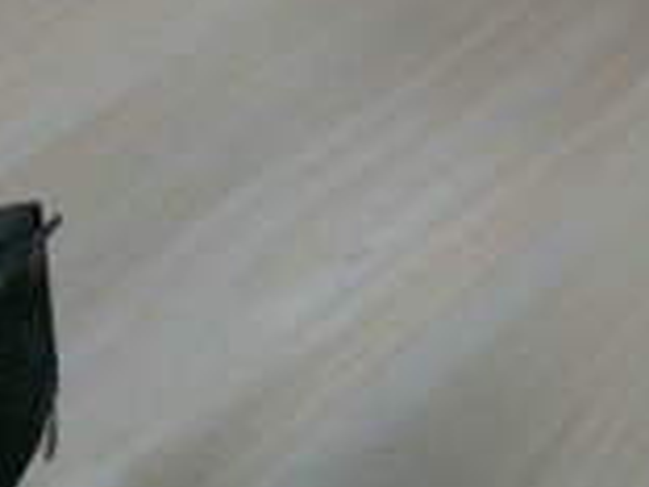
### Which one's further back, the spot at column 147, row 360 or the spot at column 451, row 64?
the spot at column 451, row 64

### Looking at this photo, what's the depth of the spot at column 64, row 10? Answer in millimeters.
approximately 169 mm

### what is distance of the spot at column 260, row 22 to the camera
Answer in millimeters.
approximately 170 mm

### Is the spot at column 218, row 243 less than 300 mm from the camera? (yes/no)
yes

### Pick the farther one: the spot at column 413, row 18 or the spot at column 205, row 451.
the spot at column 413, row 18

### Judging from the image, how far is the spot at column 205, row 451 from the spot at column 451, row 64? Answer in millimeters.
approximately 84 mm

